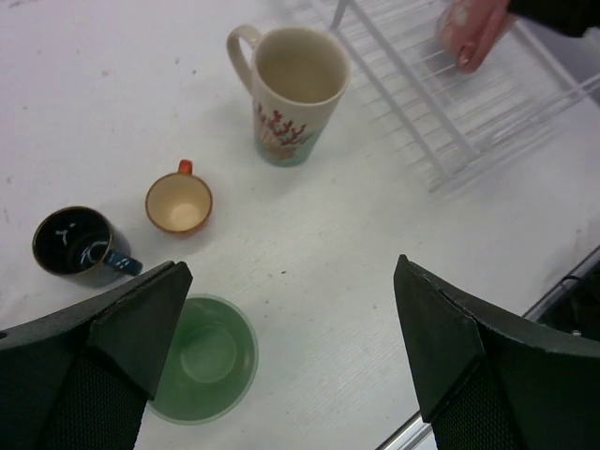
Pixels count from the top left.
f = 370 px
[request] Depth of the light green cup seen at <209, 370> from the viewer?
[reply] 37.1 centimeters
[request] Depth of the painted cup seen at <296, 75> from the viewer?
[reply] 38.7 centimeters
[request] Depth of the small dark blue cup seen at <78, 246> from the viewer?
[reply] 35.8 centimeters
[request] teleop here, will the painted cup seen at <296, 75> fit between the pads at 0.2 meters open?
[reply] Yes
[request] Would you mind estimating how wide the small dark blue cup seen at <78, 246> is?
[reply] 6.3 centimeters
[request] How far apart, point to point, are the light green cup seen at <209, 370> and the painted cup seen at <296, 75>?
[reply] 32.1 centimeters
